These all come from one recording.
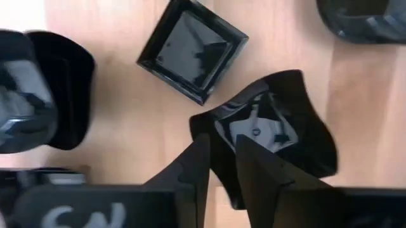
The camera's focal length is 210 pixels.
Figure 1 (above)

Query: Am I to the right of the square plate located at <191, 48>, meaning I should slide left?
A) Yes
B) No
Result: A
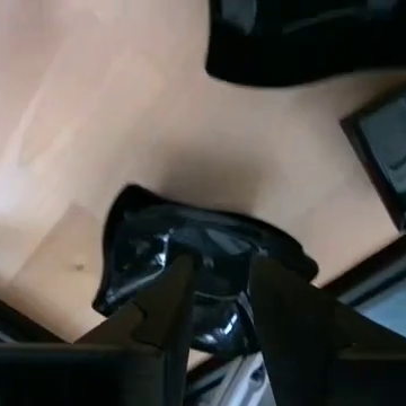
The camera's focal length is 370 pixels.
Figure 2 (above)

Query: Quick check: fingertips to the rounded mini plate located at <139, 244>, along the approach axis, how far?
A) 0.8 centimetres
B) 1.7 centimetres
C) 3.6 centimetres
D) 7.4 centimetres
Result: D
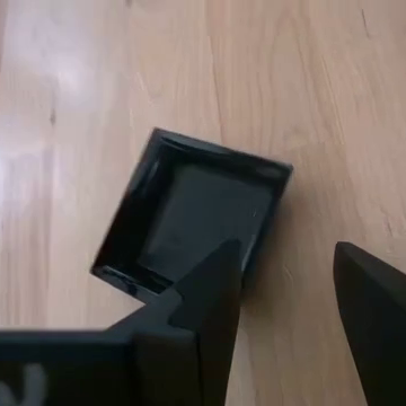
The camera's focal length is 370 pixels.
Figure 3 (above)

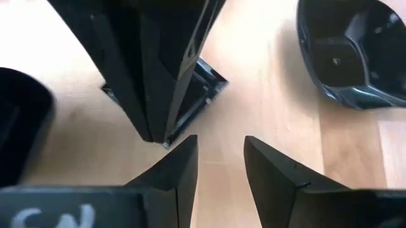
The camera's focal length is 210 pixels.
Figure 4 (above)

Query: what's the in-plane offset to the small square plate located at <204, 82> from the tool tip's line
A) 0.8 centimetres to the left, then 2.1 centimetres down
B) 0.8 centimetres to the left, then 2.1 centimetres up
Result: B
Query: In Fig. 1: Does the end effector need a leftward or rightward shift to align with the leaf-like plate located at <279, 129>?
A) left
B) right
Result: B
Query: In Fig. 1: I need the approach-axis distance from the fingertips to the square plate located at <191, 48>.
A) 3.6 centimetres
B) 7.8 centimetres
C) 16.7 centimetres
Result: B
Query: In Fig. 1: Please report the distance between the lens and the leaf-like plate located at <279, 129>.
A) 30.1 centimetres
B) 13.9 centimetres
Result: B
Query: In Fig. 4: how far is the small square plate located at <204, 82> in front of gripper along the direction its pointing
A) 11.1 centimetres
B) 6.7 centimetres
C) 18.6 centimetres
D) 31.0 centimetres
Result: B
